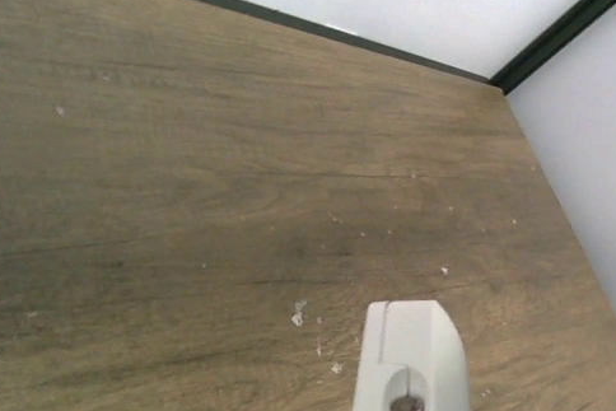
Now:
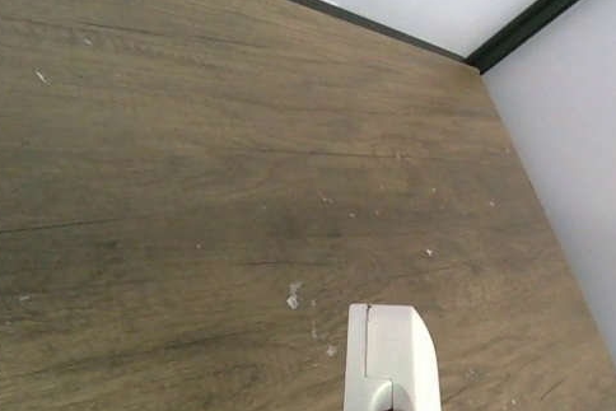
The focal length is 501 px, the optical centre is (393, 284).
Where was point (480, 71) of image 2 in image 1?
[504, 91]
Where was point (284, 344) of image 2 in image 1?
[287, 361]
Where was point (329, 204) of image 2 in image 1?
[338, 224]
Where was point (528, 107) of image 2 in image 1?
[554, 124]
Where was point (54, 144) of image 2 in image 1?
[69, 172]
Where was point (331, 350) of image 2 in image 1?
[336, 367]
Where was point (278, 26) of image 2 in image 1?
[292, 56]
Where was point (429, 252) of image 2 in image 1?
[444, 270]
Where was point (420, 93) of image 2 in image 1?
[439, 114]
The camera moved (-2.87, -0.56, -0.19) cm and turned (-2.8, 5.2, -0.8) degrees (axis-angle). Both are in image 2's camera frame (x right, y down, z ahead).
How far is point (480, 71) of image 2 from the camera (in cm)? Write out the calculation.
Same point in image 1: (504, 91)
Lens distortion: small
Without the rotation = (504, 91) rotated by (2.8, -5.2, 0.8) degrees = (462, 67)
Shift in x = 462 − 480 = -18 px
Pixels from centre = 462 − 393 = 69 px
Depth = (focal length × move right − pixels from centre × move ahead) / shift = (501 × (-2.87) − 69 × (-0.19)) / (-18) = (-1437.87 − (-13.11)) / (-18) = -1424.76 / (-18) = 79.2 cm
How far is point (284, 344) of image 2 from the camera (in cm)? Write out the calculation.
Same point in image 1: (287, 361)
Lens distortion: small
Without the rotation = (287, 361) rotated by (2.8, -5.2, 0.8) degrees = (238, 336)
Shift in x = 238 − 284 = -46 px
Pixels from centre = 238 − 393 = -155 px
Depth = (focal length × move right − pixels from centre × move ahead) / shift = (501 × (-2.87) − (-155) × (-0.19)) / (-46) = (-1437.87 − 29.45) / (-46) = -1467.32 / (-46) = 31.9 cm
